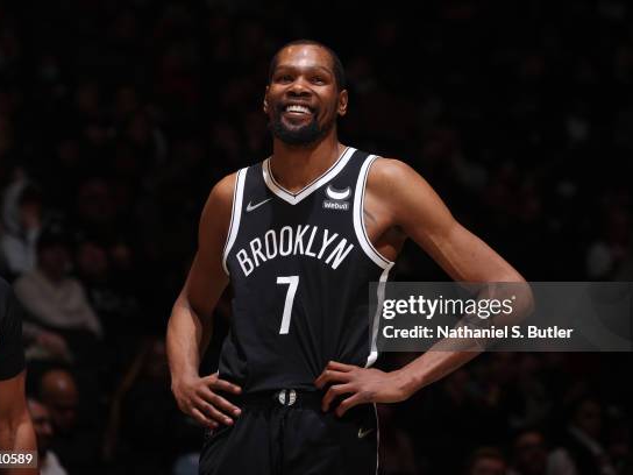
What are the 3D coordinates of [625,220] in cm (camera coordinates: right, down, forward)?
(248, -14, 1975)

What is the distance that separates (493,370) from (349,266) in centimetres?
822

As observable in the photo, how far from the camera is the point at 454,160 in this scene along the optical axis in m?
21.5

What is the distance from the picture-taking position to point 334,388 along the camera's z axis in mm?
7824

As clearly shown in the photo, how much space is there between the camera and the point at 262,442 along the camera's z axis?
797 centimetres

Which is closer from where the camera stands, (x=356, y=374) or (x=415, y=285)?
(x=356, y=374)

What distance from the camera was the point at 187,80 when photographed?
20.8 m

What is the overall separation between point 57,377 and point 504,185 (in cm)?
746

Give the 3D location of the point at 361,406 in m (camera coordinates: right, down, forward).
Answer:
(0.15, 0.56, 8.15)

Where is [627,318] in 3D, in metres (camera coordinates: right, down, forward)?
(1.56, 0.40, 12.29)

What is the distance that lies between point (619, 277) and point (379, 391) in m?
11.1

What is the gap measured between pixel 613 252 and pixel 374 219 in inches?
454

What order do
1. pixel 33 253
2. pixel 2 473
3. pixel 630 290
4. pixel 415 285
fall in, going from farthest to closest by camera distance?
pixel 33 253
pixel 630 290
pixel 415 285
pixel 2 473

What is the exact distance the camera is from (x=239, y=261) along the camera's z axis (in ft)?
27.5

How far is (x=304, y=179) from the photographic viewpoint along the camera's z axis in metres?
8.48

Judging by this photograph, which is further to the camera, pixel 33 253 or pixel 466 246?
pixel 33 253

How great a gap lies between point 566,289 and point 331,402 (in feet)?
15.7

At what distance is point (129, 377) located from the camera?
1474 centimetres

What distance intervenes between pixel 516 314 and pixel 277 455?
91 centimetres

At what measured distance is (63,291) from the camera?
15.8 m

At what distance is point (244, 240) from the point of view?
8421 mm

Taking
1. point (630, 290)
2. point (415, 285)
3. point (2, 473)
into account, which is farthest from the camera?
point (630, 290)
